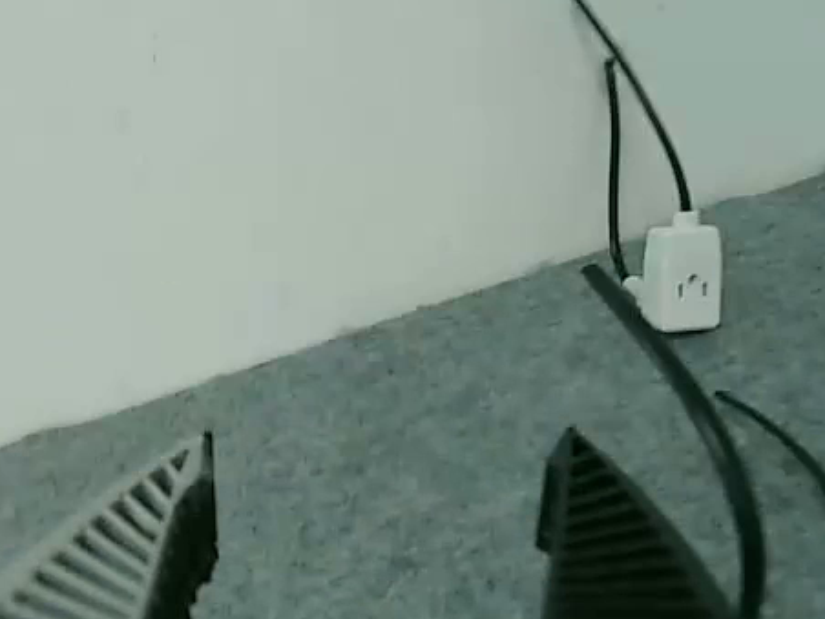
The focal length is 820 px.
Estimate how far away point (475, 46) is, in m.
0.426
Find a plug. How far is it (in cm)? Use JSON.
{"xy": [678, 291], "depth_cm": 39.6}
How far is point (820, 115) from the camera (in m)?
0.490
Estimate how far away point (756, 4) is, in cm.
44.9
